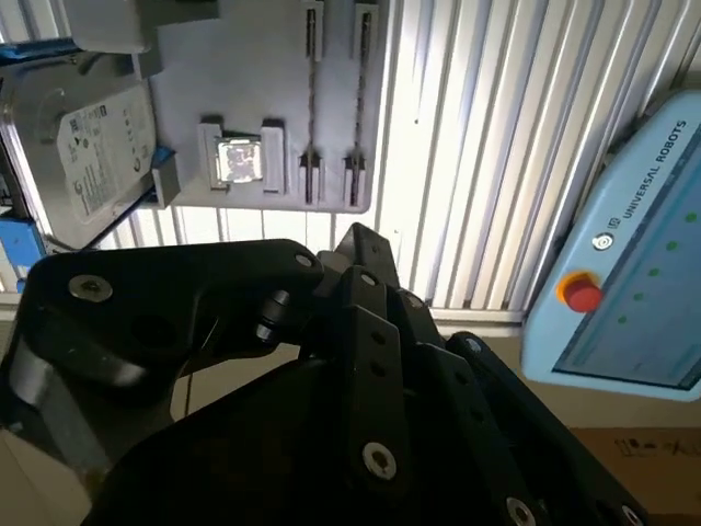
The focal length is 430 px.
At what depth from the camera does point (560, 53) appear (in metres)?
0.318

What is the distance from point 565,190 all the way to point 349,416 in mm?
372

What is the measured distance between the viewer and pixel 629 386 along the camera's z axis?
46.6 centimetres

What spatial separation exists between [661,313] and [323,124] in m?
0.365

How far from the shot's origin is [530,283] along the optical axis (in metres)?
0.429

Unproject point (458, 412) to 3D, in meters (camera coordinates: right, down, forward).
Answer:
(0.020, 0.028, 0.079)

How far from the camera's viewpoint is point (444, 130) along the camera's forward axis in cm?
34.7

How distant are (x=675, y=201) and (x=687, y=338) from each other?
6.63 inches

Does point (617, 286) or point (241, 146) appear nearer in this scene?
point (241, 146)

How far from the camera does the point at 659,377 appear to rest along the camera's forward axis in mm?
462

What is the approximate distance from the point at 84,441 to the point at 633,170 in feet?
1.270

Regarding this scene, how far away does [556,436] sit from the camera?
0.090m

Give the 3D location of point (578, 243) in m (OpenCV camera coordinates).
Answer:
(0.196, -0.016, 0.367)

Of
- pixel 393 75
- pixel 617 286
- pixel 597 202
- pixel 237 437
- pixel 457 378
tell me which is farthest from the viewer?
pixel 617 286

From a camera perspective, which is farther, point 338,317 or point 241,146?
point 241,146

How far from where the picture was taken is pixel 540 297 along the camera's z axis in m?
0.404

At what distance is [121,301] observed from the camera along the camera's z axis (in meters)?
0.073

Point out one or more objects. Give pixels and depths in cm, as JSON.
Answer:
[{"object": "blue teach pendant", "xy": [636, 251], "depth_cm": 37.3}, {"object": "small square chip", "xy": [242, 161], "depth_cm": 34.1}, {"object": "fixture plate", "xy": [219, 89], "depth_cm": 31.9}]
